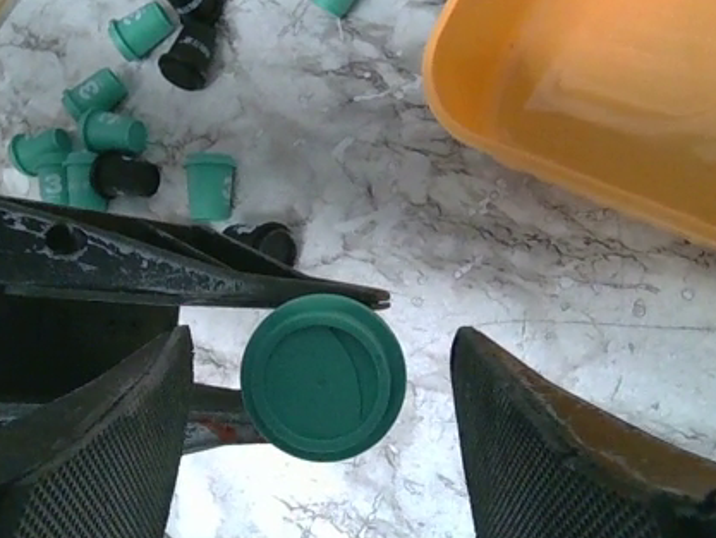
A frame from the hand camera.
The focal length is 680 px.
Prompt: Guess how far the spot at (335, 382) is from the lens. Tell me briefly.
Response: Around 14.3 centimetres.

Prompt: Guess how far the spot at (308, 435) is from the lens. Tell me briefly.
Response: Around 14.4 centimetres.

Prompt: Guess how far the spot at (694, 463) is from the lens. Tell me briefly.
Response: Around 8.0 centimetres.

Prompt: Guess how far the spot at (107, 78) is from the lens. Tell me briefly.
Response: Around 50.3 centimetres.

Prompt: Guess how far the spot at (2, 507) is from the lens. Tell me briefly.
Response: Around 6.6 centimetres.

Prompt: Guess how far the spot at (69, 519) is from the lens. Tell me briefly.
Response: Around 8.2 centimetres.

